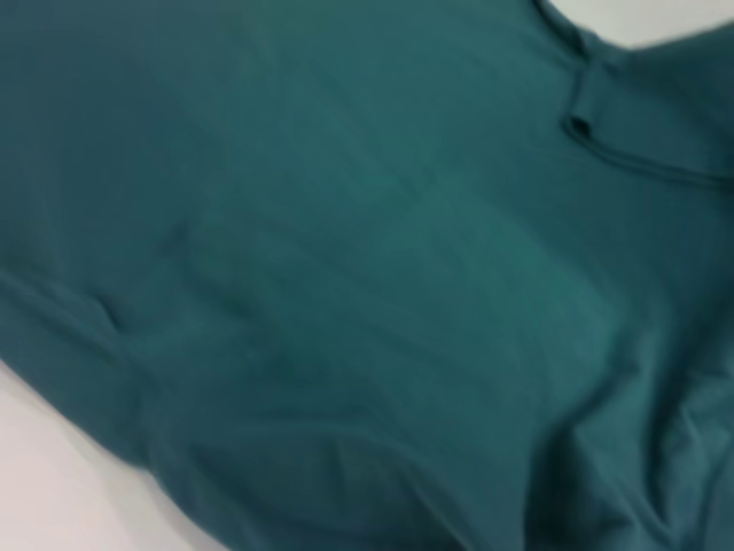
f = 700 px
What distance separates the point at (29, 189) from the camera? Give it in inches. 13.0
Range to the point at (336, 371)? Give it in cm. 32.3
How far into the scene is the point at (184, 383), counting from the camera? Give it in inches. 11.7
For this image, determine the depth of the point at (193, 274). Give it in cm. 33.0
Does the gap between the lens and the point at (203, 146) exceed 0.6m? no
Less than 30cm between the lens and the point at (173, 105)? no
